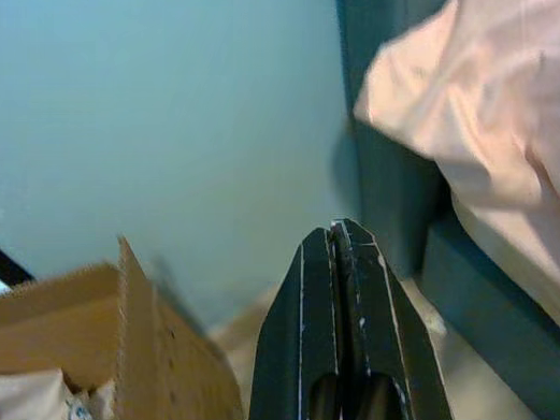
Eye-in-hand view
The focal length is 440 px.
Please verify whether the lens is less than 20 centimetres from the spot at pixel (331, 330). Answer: yes
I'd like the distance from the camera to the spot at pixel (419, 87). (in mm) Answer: 359 millimetres
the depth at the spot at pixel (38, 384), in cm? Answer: 51.7 centimetres
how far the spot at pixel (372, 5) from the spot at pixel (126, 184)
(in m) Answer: 0.299 metres
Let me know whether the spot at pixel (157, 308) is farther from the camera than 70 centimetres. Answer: no
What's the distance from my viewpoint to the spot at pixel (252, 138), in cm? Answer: 50.3 centimetres
